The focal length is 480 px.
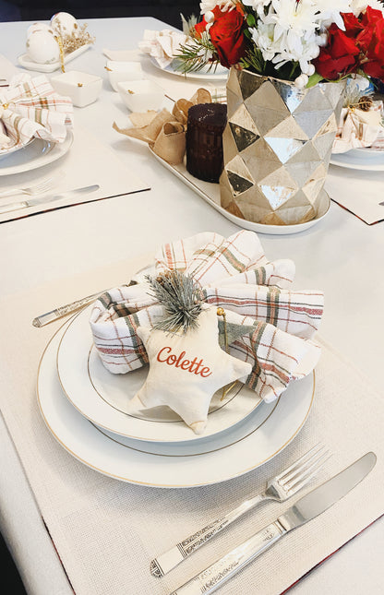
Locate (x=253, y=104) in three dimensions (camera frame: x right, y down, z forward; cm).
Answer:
(8, -26, 64)

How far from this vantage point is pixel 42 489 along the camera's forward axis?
41cm

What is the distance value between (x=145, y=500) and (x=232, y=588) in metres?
0.10

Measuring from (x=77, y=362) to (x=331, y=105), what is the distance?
1.52ft

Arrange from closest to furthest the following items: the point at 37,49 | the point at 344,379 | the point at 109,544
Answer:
the point at 109,544
the point at 344,379
the point at 37,49

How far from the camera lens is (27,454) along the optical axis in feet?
1.42

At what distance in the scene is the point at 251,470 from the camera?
1.35ft

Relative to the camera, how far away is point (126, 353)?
17.5 inches

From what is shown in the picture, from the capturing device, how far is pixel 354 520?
1.30ft

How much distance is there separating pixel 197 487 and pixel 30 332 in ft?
0.86

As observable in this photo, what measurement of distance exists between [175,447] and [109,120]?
2.84 feet

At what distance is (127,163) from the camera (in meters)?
0.92

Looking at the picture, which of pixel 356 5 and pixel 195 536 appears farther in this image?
pixel 356 5

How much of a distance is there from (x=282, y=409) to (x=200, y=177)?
53 cm

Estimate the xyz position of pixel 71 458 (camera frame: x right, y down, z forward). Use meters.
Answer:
(-0.11, 0.14, 0.43)

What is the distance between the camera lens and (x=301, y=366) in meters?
0.43

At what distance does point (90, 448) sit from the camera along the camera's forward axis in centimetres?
41

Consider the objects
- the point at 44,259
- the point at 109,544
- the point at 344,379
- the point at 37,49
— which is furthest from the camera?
the point at 37,49

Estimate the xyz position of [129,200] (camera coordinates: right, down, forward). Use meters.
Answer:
(-0.10, -0.16, 0.81)

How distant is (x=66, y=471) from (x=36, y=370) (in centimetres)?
13

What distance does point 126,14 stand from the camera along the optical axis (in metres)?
3.80

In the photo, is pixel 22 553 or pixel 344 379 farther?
pixel 344 379

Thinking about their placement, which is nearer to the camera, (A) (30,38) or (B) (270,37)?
(B) (270,37)
